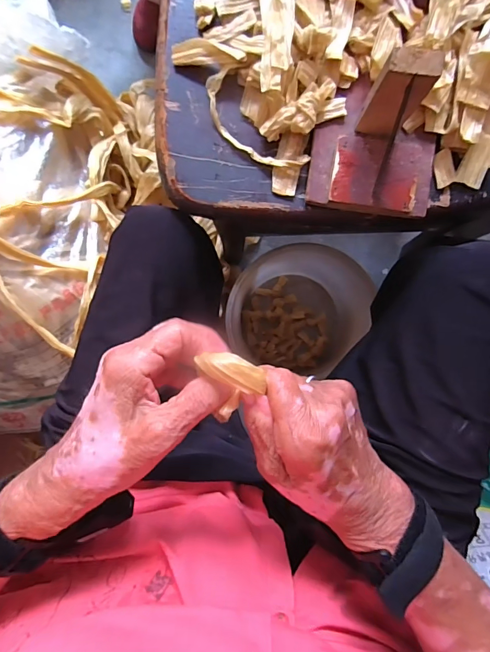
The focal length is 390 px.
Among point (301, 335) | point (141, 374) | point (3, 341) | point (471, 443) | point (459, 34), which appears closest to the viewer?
point (141, 374)

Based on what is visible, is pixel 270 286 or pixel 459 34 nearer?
pixel 459 34

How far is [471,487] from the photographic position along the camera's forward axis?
32.0 cm

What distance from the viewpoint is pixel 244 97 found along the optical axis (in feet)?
1.283

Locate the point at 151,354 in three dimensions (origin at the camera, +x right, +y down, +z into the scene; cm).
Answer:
(-5.5, 1.7, 22.7)

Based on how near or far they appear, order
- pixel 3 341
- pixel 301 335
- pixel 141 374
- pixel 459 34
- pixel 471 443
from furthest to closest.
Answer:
pixel 301 335
pixel 3 341
pixel 459 34
pixel 471 443
pixel 141 374

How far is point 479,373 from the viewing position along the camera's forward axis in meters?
0.323

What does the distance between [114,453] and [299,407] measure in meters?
0.105

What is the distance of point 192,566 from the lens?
0.261m

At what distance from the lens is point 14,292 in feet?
1.862

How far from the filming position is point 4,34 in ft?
1.871

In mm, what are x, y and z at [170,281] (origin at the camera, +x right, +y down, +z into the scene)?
(-77, -45, 395)

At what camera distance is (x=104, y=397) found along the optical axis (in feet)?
0.711

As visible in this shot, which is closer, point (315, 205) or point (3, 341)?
point (315, 205)

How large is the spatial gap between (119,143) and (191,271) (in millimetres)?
392

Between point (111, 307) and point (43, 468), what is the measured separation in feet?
0.589

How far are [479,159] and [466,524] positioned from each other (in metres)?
0.345

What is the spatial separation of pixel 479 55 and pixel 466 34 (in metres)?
0.025

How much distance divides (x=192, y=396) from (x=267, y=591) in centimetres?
14.9

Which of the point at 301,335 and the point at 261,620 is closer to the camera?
the point at 261,620

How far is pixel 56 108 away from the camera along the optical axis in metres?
0.614

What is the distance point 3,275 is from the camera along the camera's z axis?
0.566 m

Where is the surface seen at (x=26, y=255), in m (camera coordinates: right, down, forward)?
(-0.321, -0.103, 0.568)
